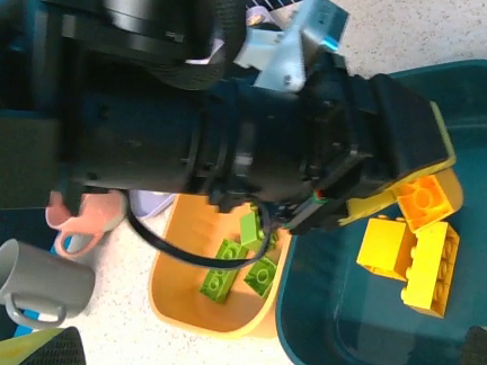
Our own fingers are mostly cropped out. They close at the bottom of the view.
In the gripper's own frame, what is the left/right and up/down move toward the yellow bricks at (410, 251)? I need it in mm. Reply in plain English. The sideways and vertical offset from the gripper's axis to the yellow bricks at (410, 251) is 108 mm to the right and 119 mm down.
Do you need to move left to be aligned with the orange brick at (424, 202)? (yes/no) no
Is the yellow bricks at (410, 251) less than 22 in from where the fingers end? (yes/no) yes
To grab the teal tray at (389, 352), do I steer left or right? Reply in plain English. The teal tray at (389, 352) lies to the gripper's right.
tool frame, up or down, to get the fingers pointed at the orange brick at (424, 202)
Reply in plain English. In gripper coordinates, pointing straight at the orange brick at (424, 202) requires the gripper to move down.
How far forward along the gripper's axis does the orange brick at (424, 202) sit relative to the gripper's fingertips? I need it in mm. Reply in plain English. The forward distance from the fingertips along the gripper's pointing direction to the orange brick at (424, 202) is 167 mm.
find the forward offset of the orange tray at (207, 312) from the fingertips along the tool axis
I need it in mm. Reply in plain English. The remaining forward travel before the fingers are even with the orange tray at (207, 312) is 277 mm.
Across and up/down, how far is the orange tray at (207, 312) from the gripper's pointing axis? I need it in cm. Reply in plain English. In the tool frame, pointing the fingers straight at the orange tray at (207, 312) calls for a shift of 6.1 cm to the left and 24.1 cm down.
